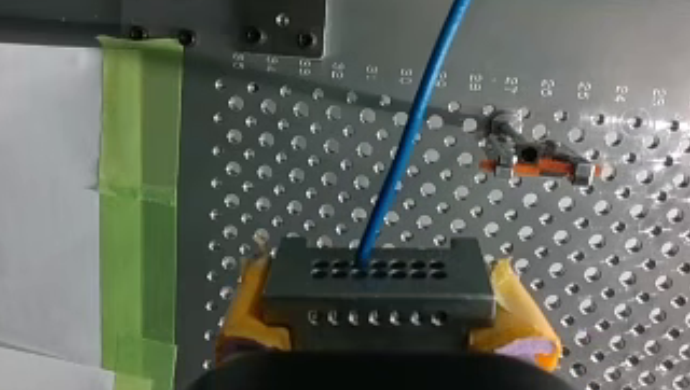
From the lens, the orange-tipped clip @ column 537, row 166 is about 8.5in away.
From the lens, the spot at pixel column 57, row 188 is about 16.6in away.
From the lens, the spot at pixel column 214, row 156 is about 15.7in away.
